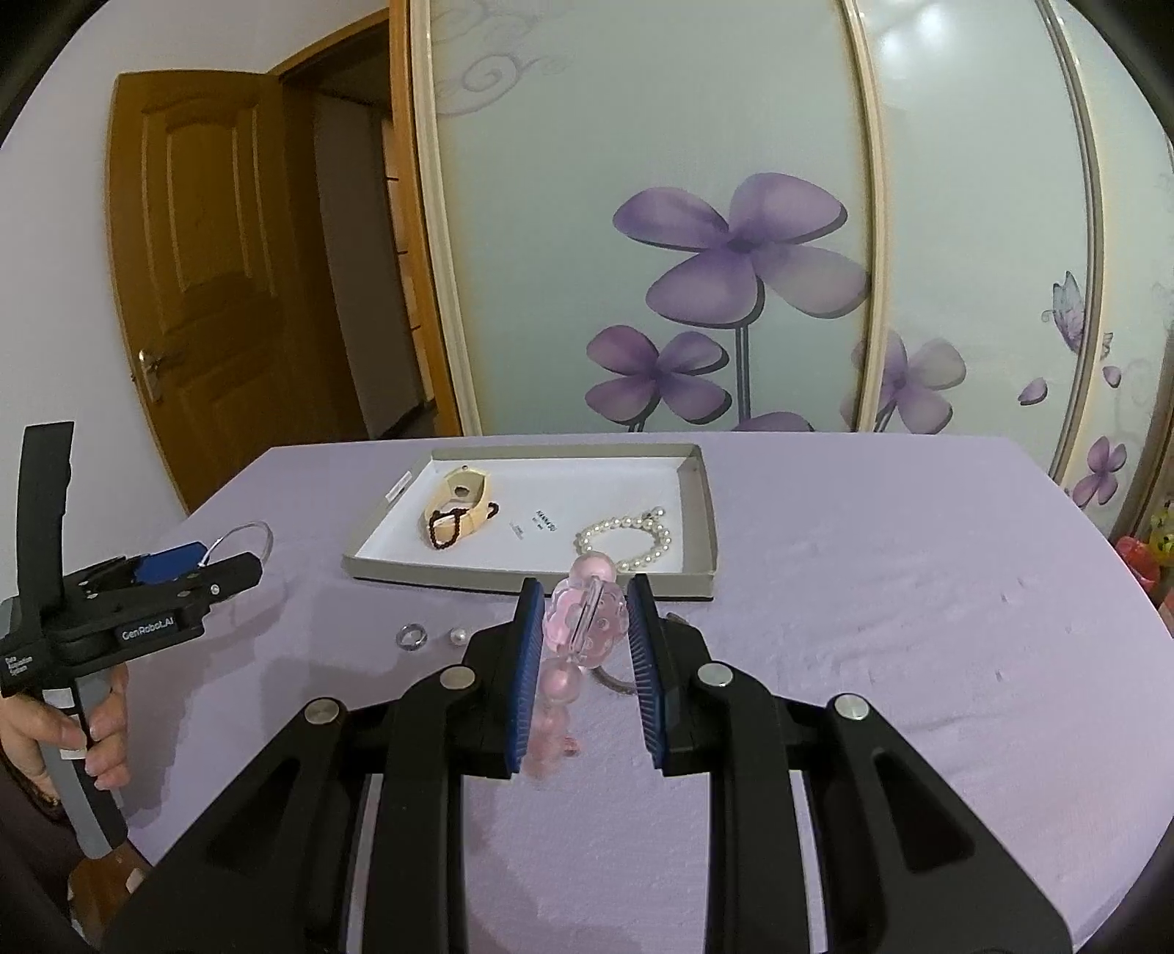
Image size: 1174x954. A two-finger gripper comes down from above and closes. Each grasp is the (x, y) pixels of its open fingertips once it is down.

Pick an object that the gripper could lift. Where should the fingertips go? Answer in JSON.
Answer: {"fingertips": [[421, 518], [499, 514]]}

